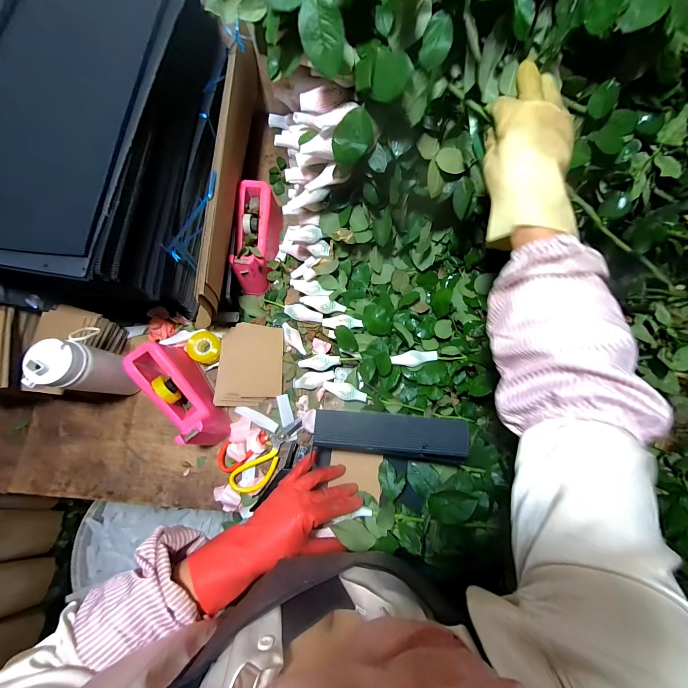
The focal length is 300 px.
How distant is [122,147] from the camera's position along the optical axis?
0.407 m

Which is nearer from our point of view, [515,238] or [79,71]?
[515,238]

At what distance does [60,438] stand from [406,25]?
2.854 ft

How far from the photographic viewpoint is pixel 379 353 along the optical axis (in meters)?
0.527

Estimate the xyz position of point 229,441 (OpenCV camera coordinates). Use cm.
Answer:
(-21.9, 18.6, 57.3)

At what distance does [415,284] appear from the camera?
59.5 cm

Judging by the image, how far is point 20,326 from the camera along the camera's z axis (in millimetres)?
520

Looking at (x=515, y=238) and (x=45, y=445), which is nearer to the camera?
(x=515, y=238)

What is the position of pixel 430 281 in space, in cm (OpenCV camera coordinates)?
(17.6, -12.6, 60.8)

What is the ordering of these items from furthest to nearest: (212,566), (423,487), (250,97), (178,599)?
(250,97) → (423,487) → (212,566) → (178,599)

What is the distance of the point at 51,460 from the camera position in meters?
0.589

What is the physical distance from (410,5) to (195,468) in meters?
0.746

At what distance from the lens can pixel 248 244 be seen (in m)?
0.593

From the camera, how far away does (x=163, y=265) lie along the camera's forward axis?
1.651ft

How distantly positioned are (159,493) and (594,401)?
68.3cm

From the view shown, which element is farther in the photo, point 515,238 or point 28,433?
point 28,433

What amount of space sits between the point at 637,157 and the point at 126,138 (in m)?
0.722

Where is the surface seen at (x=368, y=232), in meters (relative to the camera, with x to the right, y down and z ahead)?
(0.045, -0.201, 0.541)

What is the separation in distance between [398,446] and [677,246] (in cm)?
59.7

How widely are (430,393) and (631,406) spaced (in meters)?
0.301

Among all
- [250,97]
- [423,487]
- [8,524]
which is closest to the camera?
[423,487]

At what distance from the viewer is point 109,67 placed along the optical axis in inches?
23.19

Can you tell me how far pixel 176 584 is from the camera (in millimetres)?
323
